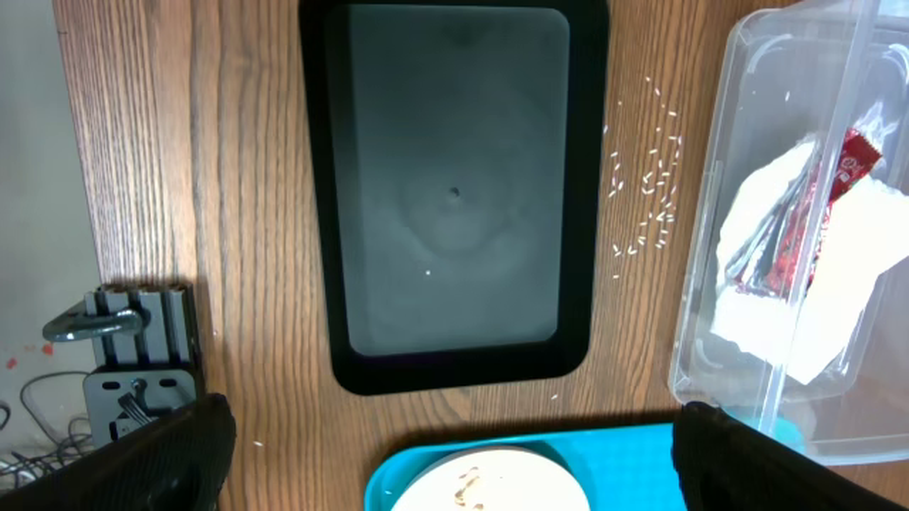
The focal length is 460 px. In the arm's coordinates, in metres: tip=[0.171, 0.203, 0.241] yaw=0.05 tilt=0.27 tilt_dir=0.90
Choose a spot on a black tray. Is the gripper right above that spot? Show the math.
Black tray: pixel (456, 85)
Where the gripper would land: (393, 218)
Error right in the picture: about 0.046 m
Error up in the picture: about 0.091 m
Picture right, in the arm's axes = (cos(yaw), sin(yaw)) = (cos(0.05), sin(0.05)) = (0.999, 0.050)
Picture up, in the arm's axes = (-sin(yaw), cos(yaw)) = (-0.050, 0.999)
Move = error right * picture right + error up * picture up = 0.046 * (0.999, 0.050) + 0.091 * (-0.050, 0.999) = (0.041, 0.093) m
Target = tip + move = (0.171, 0.203) + (0.041, 0.093) = (0.212, 0.296) m
Length of the move = sqrt(0.041^2 + 0.093^2) = 0.102 m
Lined up (within 0.02 m)? 0.102 >= 0.02, so no
